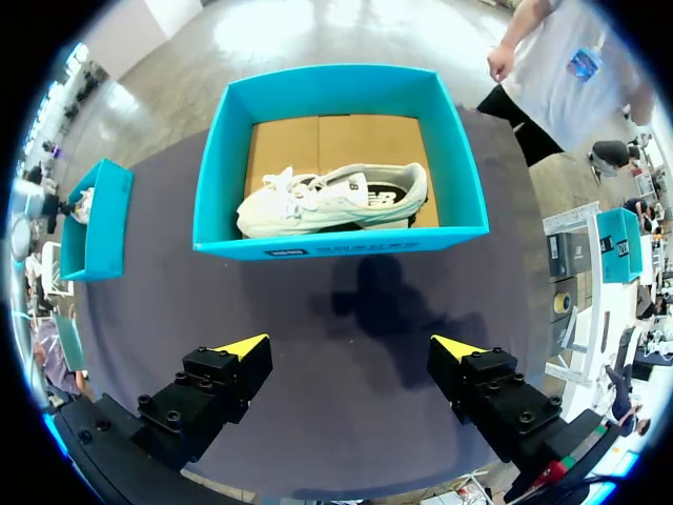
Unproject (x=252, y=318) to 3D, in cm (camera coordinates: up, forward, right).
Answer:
(-10.5, 35.3, -17.3)

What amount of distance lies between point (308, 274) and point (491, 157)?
0.474 metres

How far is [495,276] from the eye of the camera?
1.225 feet

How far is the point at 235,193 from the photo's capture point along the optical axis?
332mm

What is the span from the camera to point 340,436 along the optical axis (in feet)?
1.100

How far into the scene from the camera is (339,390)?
346 millimetres

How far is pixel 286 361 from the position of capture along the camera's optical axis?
34.8cm

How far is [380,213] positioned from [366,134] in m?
0.209

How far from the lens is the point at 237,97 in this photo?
0.934 ft

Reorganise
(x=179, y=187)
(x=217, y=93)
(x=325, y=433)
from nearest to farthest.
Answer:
(x=325, y=433)
(x=179, y=187)
(x=217, y=93)

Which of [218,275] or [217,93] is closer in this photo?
[218,275]

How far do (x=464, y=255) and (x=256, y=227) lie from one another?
359 millimetres

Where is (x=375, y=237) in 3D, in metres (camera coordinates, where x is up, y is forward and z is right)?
(0.023, 0.233, 0.026)

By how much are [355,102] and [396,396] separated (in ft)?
1.842

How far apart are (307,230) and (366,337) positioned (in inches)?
7.84

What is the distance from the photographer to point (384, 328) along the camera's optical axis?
0.359m

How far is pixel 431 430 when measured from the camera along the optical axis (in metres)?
0.340

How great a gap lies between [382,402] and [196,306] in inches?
15.76

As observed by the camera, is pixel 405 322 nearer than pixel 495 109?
Yes

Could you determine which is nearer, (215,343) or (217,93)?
(215,343)

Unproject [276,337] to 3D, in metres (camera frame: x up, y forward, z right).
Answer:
(-0.136, 0.351, -0.130)

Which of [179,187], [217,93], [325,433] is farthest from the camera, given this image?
[217,93]

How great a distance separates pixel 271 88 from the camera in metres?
0.289
